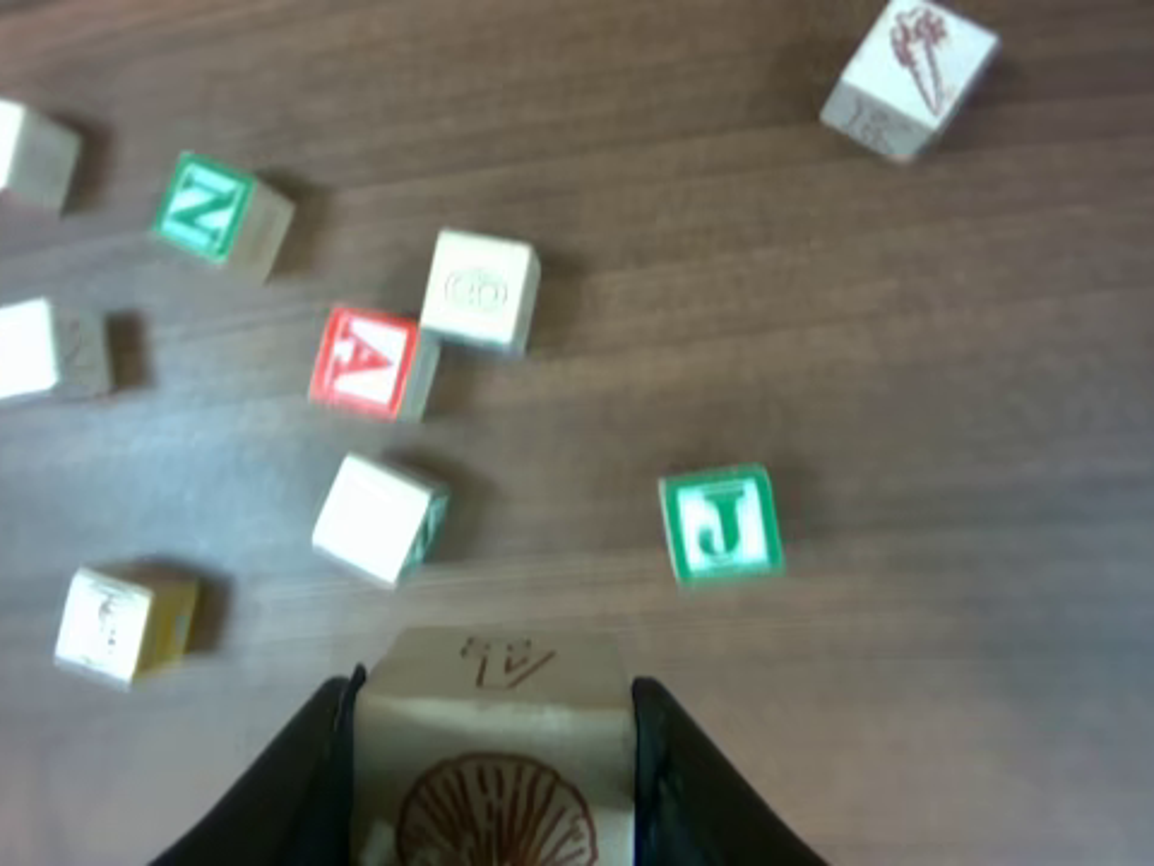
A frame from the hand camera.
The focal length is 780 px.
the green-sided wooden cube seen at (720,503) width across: 31 mm
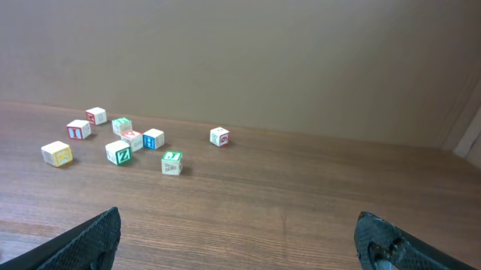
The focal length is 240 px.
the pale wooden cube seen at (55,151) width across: 44 mm
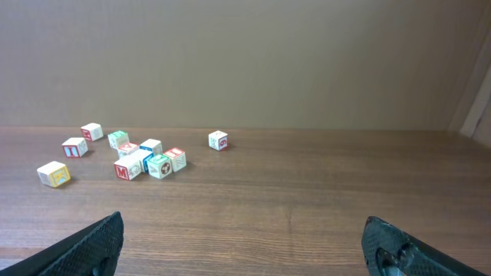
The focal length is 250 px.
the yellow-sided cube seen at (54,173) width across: 45 mm
